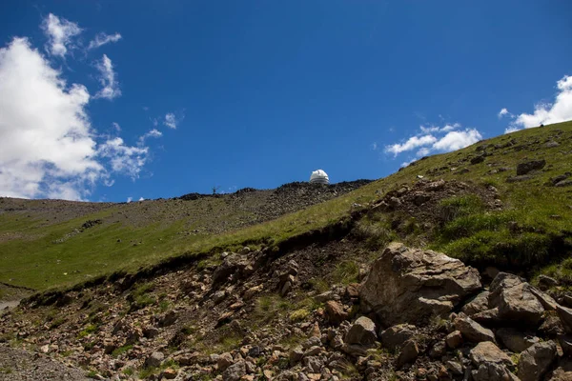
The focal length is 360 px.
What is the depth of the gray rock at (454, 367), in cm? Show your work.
Endpoints: (445, 364), (463, 371)
Physical size ~ 37.7 cm
Apparent size = sqrt((463 - 445)**2 + (371 - 364)**2) = 19 px
Depth = focal length * physical size / apparent size = 360 * 37.7 / 19 = 714.3 cm
